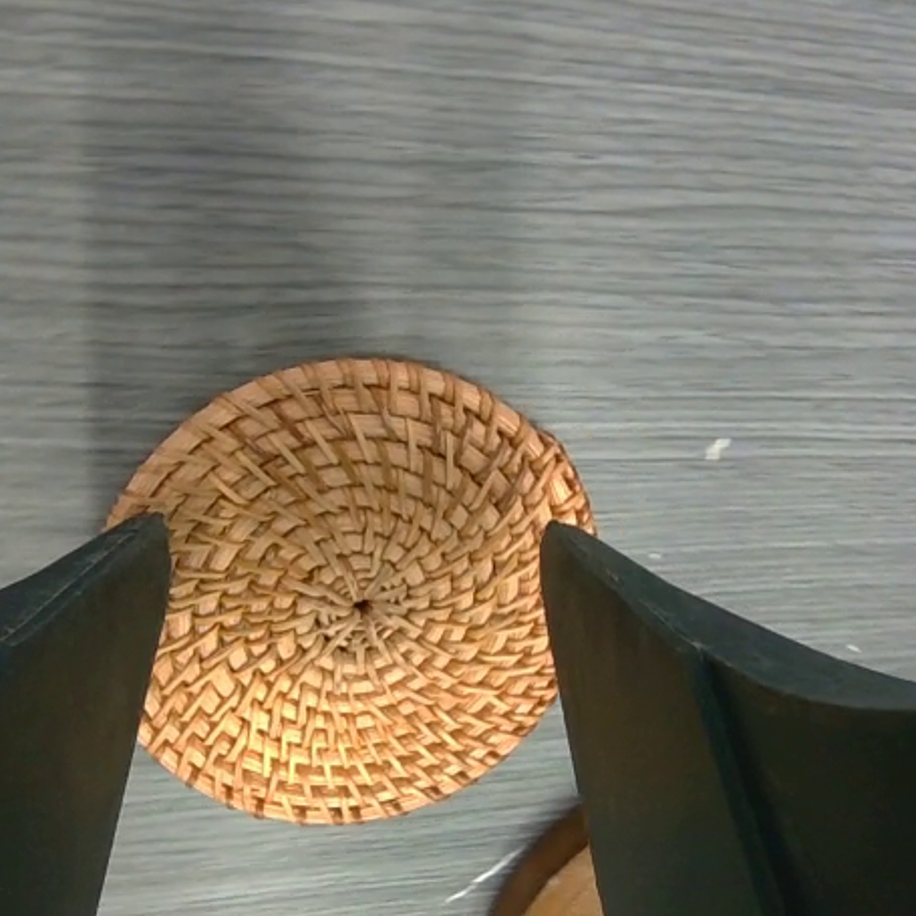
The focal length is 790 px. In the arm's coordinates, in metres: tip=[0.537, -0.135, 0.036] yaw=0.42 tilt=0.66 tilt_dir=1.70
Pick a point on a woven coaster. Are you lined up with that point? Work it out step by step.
Woven coaster: at (359, 508)
Spot straight below the gripper: (347, 525)
Error right in the image ≈ 0.003 m
Error up in the image ≈ 0.003 m
Image right, in the arm's axes = (cos(yaw), sin(yaw)) = (cos(0.42), sin(0.42)) = (0.913, 0.408)
Image up, in the arm's axes = (-sin(yaw), cos(yaw)) = (-0.408, 0.913)
Move = error right × image right + error up × image up = 0.003 × (0.913, 0.408) + 0.003 × (-0.408, 0.913) = (0.002, 0.004) m
New position = tip + move = (0.537, -0.135) + (0.002, 0.004) = (0.539, -0.131) m
Distance to move = √(0.002² + 0.004²) = 0.004 m
Lined up (within 0.02 m)? 0.004 < 0.02, so yes
